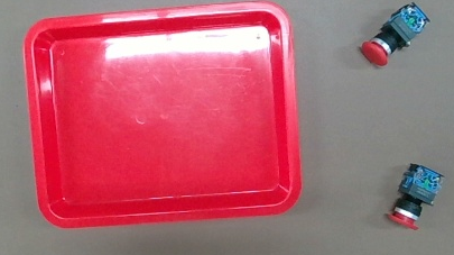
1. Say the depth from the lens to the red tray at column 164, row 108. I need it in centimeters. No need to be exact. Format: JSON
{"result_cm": 56}
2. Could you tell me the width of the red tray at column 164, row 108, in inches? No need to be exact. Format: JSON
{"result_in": 13}
